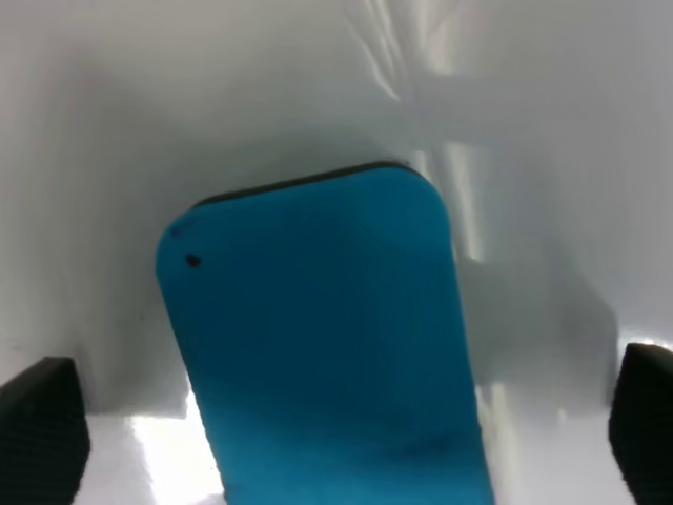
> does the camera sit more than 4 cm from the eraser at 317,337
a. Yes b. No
a.
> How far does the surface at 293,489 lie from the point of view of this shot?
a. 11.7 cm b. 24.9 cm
a.
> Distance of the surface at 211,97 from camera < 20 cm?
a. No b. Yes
b.
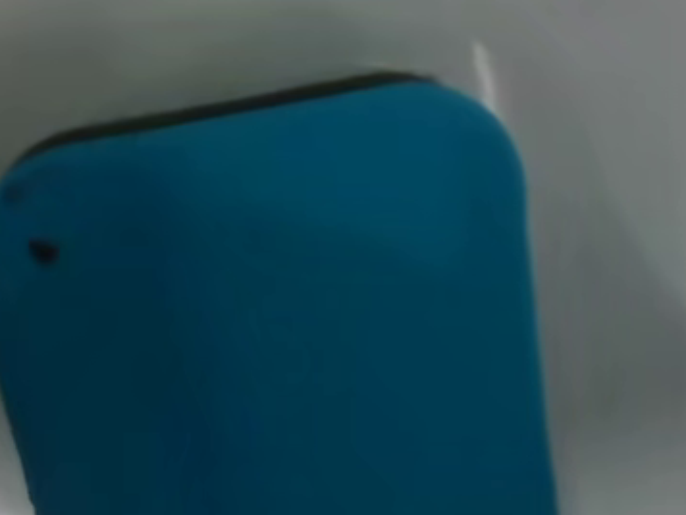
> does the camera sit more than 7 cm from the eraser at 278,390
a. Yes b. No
a.
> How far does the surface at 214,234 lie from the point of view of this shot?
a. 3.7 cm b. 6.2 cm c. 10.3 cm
c.
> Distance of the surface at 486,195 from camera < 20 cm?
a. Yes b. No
a.
